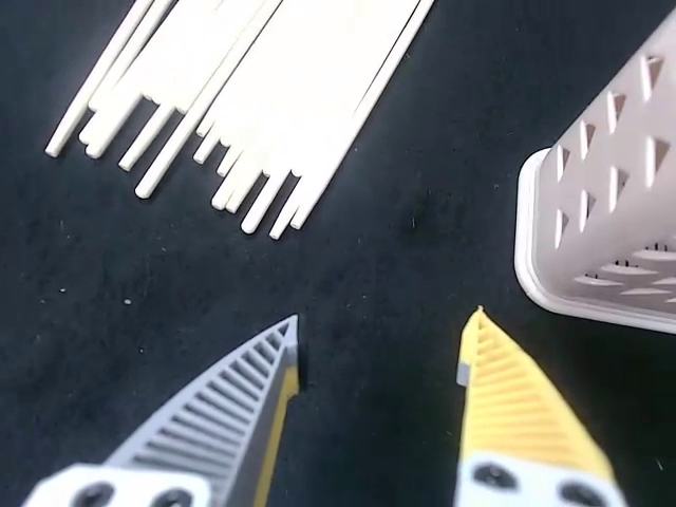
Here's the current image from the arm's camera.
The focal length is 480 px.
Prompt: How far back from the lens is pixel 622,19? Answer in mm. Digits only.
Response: 233

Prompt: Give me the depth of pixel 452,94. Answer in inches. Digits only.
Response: 8

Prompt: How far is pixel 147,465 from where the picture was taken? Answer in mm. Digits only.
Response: 79

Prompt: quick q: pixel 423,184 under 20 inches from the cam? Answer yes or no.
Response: Yes

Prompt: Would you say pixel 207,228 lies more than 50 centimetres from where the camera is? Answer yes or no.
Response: No

